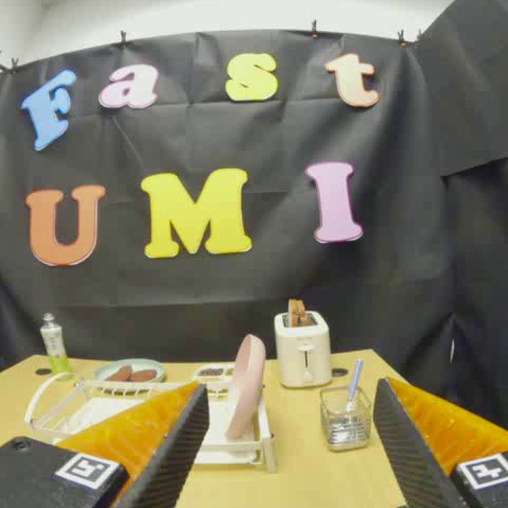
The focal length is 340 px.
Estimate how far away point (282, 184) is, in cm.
110.5
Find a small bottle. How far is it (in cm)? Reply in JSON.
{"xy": [54, 343], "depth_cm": 69.7}
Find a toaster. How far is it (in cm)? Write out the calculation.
Pixel: (303, 340)
Opposite edges: (277, 351), (329, 346)
Size in the image = sqrt((329 - 277)**2 + (351 - 346)**2) = 52 px
True size ~ 11.8 cm
Distance = focal length * true size / size in the image = 340 * 11.8 / 52 = 77.2 cm
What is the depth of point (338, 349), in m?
1.123
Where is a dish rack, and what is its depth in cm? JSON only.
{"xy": [101, 399], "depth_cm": 59.7}
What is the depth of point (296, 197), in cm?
110.9
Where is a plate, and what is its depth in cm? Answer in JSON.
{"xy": [139, 364], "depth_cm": 85.2}
